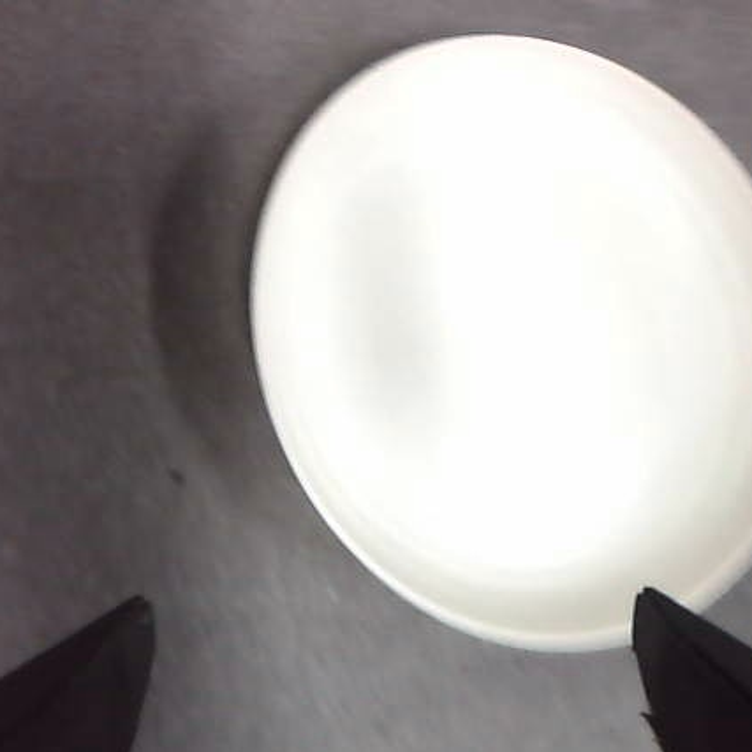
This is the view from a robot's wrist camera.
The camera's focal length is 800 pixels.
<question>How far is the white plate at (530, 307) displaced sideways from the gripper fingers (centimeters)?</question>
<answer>4.8 cm right</answer>
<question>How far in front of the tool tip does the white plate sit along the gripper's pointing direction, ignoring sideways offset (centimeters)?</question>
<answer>18.4 cm</answer>
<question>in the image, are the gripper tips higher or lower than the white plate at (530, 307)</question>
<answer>lower</answer>
